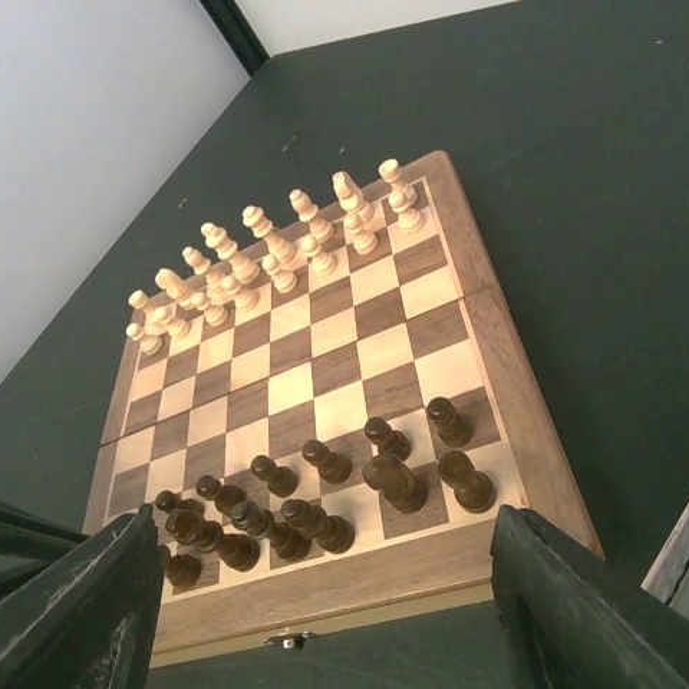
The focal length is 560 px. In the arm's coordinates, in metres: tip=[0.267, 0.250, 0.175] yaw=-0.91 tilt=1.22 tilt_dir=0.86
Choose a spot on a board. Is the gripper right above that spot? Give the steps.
Board: pixel (406, 326)
Where the gripper would land: below the picture
Gap right in the picture ≈ -0.025 m
Gap up in the picture ≈ 0.175 m
Picture right, in the arm's axes = (cos(yaw), sin(yaw)) = (cos(-0.91), sin(-0.91)) = (0.614, -0.790)
Picture up, in the arm's axes = (-sin(yaw), cos(yaw)) = (0.790, 0.614)
Move = gap right * picture right + gap up * picture up = -0.025 * (0.614, -0.790) + 0.175 * (0.790, 0.614) = (0.123, 0.127) m
Target = tip + move = (0.267, 0.250) + (0.123, 0.127) = (0.390, 0.377) m
Length of the move = sqrt(0.123^2 + 0.127^2) = 0.177 m
Lined up (within 0.02 m)? 0.177 >= 0.02, so no
